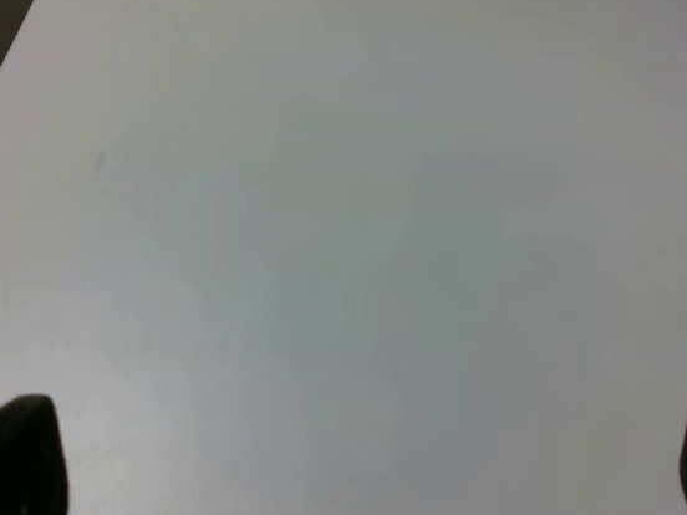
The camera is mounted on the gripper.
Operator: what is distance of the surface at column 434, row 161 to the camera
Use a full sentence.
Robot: The surface at column 434, row 161 is at a depth of 42.4 cm.
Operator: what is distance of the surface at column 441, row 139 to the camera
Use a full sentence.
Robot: The surface at column 441, row 139 is at a depth of 43.2 cm.
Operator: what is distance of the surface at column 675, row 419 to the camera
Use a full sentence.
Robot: The surface at column 675, row 419 is at a depth of 35.3 cm.
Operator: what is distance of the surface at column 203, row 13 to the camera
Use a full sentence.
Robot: The surface at column 203, row 13 is at a depth of 47.5 cm.
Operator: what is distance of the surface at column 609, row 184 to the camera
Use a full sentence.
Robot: The surface at column 609, row 184 is at a depth of 42.0 cm.
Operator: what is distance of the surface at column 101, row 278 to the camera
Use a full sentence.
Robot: The surface at column 101, row 278 is at a depth of 37.6 cm.
